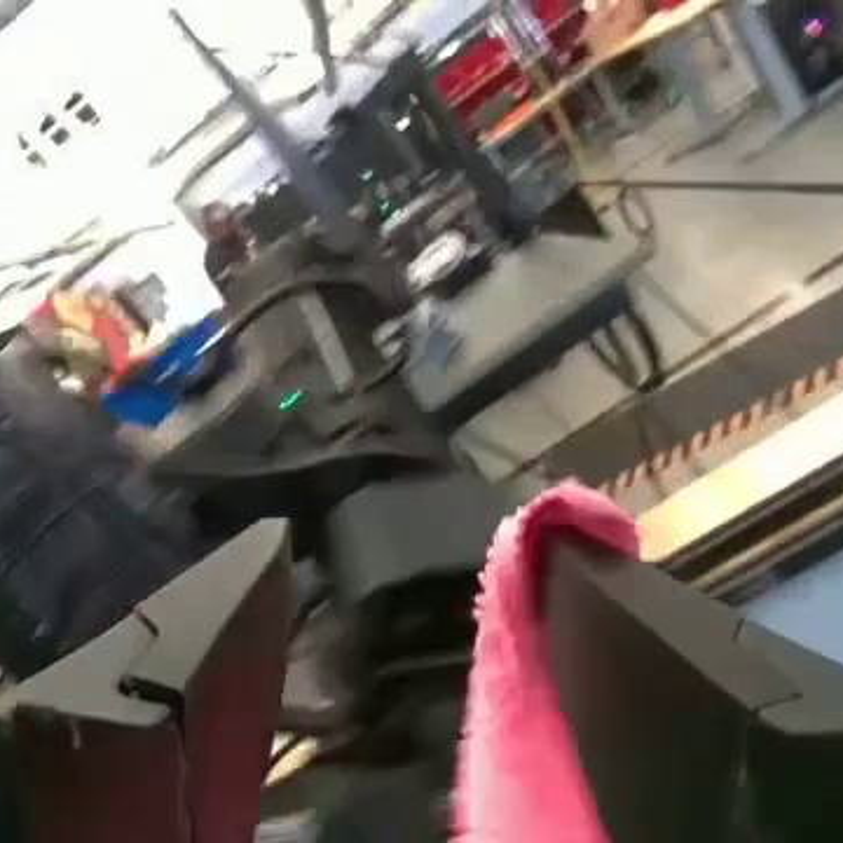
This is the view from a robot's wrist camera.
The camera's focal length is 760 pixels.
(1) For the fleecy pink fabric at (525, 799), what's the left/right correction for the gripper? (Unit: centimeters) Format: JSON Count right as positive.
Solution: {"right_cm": 1.2}
